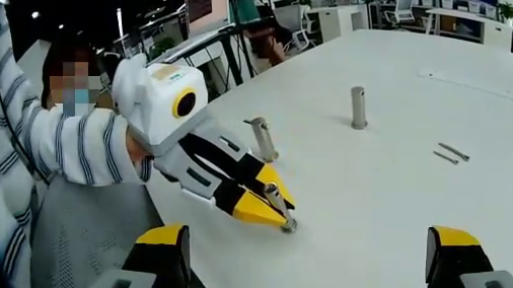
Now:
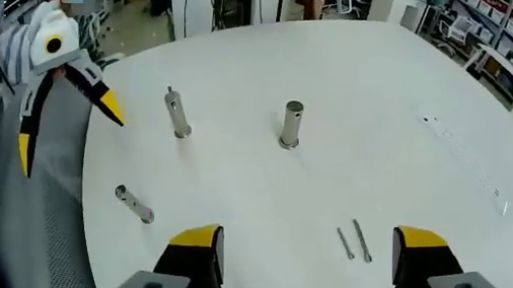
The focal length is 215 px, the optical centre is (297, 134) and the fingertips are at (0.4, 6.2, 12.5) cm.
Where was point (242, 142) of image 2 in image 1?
[327, 140]
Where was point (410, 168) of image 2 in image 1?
[445, 104]
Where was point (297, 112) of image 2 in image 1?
[361, 91]
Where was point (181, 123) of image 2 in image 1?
[268, 148]
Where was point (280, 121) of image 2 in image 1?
[342, 115]
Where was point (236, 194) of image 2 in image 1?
[352, 170]
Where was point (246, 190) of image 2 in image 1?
[357, 164]
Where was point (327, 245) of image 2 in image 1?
[436, 164]
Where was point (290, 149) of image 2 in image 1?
[364, 128]
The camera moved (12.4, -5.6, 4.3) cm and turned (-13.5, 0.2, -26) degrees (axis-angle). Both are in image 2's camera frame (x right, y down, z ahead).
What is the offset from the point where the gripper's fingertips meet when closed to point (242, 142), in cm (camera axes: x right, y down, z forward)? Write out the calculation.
Same point in image 1: (327, 140)
Lens distortion: small
With the camera's turn undone = (327, 140) rotated by (13.5, -0.2, 26) degrees = (332, 103)
Parallax in x = 332 − 242 = 90 px
Pixels from centre = 332 − 297 = 35 px
Depth = (focal length × move right − pixels from centre × move ahead) / parallax = (215 × 12.4 − 35 × 4.3) / 90 = (2666 − 150.5) / 90 = 2515.5 / 90 = 27.9 cm
Right of the camera = (x − centre x) × depth / focal length = (242 − 297) × 27.9 / 215 = -7.1 cm
Down from the camera = (y − centre y) × depth / focal length = (142 − 134) × 27.9 / 215 = 1.0 cm
Offset = (right, down, depth) − fingertips = (-7.1, 1.0, 27.9) − (0.4, 6.2, 12.5) = (-7.5, -5.2, 15.4) cm
Between the fingers? no
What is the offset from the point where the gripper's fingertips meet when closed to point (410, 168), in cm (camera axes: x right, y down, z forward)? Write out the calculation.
Same point in image 1: (445, 104)
Lens distortion: too large to triangulate
Depth ≈ 28.7 cm
Right of the camera ≈ 16.8 cm
Down from the camera ≈ 5.1 cm
Offset = (right, down, depth) − fingertips = (16.8, 5.1, 28.7) − (0.4, 6.2, 12.5) = (16.4, -1.1, 16.2) cm
Between the fingers? no
